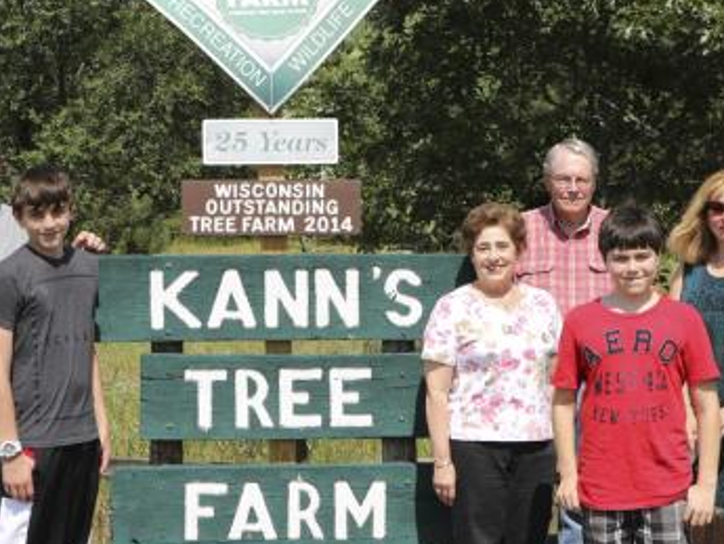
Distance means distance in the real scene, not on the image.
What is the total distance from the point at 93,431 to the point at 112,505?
2.26 feet

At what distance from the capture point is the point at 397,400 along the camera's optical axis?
5332mm

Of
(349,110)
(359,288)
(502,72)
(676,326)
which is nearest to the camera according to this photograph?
(676,326)

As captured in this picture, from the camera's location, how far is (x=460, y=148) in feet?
57.1

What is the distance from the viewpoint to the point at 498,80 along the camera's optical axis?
57.8 ft

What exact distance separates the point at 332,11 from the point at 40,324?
6.37 feet

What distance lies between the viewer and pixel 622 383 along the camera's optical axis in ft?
14.4

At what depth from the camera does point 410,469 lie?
17.5 ft

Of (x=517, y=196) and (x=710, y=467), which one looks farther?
(x=517, y=196)

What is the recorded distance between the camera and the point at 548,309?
4835mm

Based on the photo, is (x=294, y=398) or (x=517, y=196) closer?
(x=294, y=398)

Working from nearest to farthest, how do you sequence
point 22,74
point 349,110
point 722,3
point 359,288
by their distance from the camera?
1. point 359,288
2. point 722,3
3. point 349,110
4. point 22,74

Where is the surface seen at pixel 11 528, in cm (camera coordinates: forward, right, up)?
(460, -114, -83)

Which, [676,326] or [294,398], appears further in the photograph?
[294,398]

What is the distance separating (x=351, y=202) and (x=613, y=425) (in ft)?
5.05

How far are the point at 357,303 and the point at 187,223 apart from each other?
0.78 meters

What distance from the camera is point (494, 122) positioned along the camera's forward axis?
17.4 m

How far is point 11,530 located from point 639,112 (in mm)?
14314

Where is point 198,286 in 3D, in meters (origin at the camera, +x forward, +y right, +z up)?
(5.29, -0.62, -0.05)

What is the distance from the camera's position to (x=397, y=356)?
5315mm

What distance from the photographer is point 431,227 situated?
1738 centimetres

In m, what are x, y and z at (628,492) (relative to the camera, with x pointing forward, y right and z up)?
(4.44, 0.84, -0.70)

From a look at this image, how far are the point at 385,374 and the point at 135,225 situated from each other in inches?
1108
